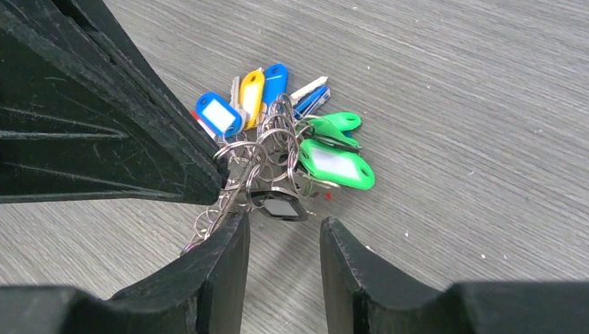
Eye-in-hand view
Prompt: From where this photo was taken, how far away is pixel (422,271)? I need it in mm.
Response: 229 millimeters.

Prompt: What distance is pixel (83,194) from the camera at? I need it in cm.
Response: 12.2 centimeters.

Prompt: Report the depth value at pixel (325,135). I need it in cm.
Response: 21.8 centimeters.

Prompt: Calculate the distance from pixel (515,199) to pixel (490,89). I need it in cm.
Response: 7.5 centimeters.

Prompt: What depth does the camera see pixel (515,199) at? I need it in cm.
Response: 22.9 centimeters.

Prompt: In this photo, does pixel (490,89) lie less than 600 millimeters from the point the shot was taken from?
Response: Yes.

